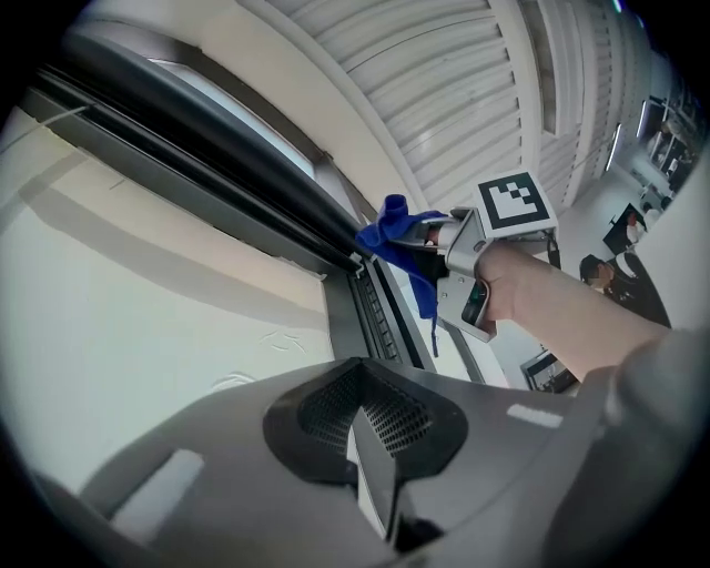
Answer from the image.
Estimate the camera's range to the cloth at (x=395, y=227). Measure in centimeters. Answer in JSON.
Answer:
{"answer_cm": 18.2}
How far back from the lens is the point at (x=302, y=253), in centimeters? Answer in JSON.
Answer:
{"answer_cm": 22.8}
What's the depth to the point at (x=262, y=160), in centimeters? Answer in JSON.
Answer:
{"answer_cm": 12.5}
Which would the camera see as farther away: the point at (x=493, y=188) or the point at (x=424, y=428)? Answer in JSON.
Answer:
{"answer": "point at (x=493, y=188)"}
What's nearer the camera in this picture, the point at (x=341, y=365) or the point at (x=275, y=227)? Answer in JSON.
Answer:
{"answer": "point at (x=341, y=365)"}
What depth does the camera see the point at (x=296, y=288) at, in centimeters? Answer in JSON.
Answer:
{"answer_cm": 23.2}
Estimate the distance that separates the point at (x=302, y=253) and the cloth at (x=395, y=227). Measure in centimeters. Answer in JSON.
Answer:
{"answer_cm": 13.1}
